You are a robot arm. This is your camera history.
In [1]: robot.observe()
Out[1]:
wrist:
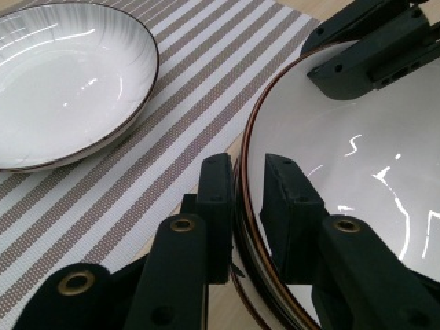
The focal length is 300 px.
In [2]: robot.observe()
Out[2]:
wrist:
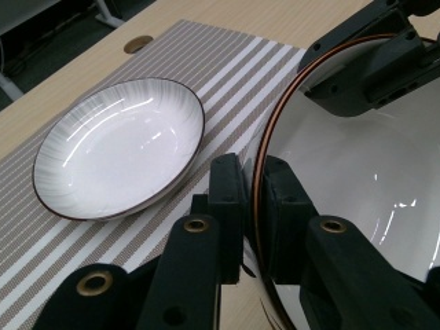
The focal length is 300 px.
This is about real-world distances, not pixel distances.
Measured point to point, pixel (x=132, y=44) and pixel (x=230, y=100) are 0.243m apart.
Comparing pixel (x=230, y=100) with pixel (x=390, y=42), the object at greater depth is pixel (x=230, y=100).
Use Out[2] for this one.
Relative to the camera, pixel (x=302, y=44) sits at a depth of 0.377m.
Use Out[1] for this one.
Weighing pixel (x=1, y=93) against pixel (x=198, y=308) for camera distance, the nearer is pixel (x=198, y=308).
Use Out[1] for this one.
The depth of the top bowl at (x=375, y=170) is 0.155m.
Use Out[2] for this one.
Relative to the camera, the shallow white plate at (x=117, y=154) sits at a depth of 0.321m.
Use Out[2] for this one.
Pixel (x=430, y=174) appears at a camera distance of 0.141m.
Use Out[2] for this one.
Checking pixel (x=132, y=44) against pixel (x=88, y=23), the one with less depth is pixel (x=132, y=44).
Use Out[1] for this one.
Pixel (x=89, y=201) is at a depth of 0.214m.
